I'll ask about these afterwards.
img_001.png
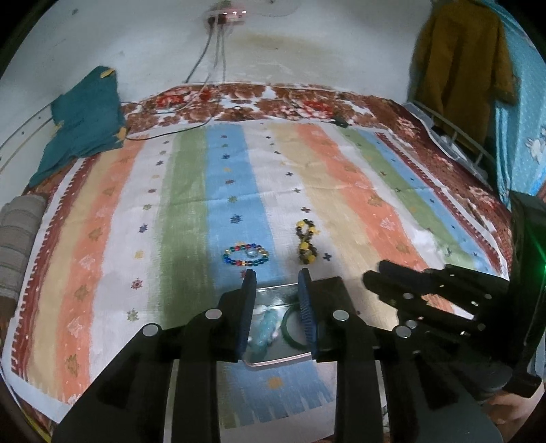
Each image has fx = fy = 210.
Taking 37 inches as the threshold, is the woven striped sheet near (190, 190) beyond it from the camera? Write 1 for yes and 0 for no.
0
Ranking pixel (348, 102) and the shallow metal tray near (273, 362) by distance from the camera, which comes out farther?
pixel (348, 102)
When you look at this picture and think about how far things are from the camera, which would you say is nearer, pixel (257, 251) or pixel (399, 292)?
pixel (399, 292)
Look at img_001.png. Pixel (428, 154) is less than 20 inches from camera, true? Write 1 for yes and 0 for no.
0
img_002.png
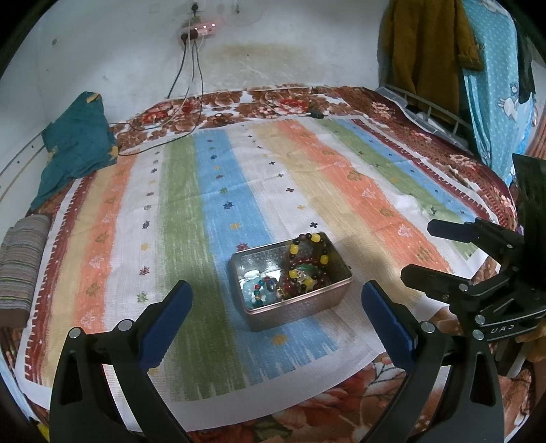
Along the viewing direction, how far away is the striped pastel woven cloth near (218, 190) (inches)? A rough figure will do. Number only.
19
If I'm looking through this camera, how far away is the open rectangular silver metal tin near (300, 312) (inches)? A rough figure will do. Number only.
10
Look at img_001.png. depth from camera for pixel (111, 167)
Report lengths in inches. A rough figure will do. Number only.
18
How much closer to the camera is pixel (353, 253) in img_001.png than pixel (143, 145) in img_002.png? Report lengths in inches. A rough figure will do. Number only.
12
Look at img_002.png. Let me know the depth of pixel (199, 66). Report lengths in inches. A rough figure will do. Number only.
30
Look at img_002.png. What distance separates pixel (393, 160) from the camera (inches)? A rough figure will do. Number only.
25
